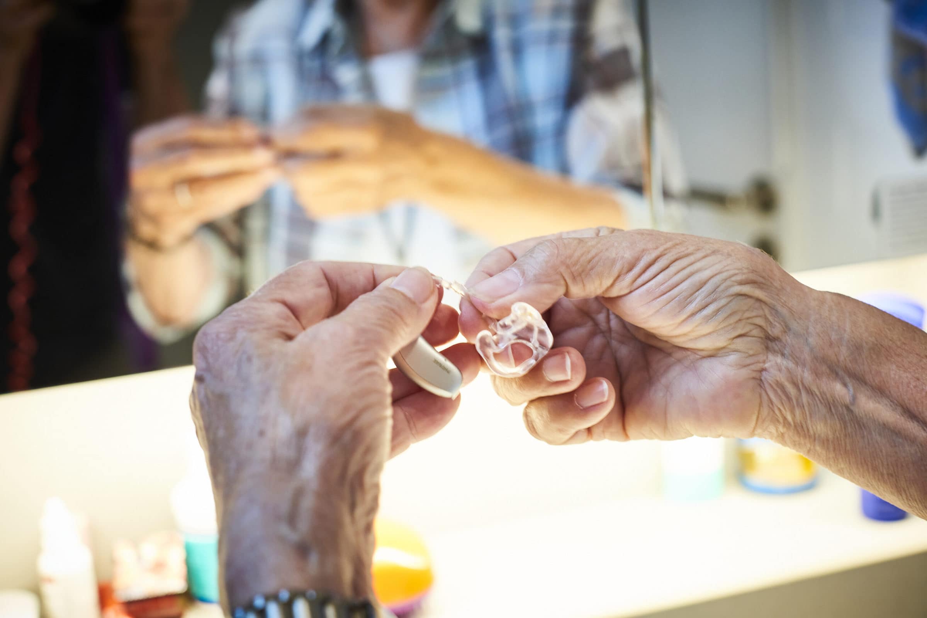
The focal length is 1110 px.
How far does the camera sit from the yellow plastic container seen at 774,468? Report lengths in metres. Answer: ~0.948 m
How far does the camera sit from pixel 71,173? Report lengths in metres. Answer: ~0.746 m
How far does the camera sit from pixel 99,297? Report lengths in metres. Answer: ~0.762 m
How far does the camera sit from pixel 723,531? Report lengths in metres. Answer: ~0.897 m
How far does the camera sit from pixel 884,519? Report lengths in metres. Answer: ~0.897 m
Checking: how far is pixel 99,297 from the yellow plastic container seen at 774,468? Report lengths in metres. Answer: ~0.567 m
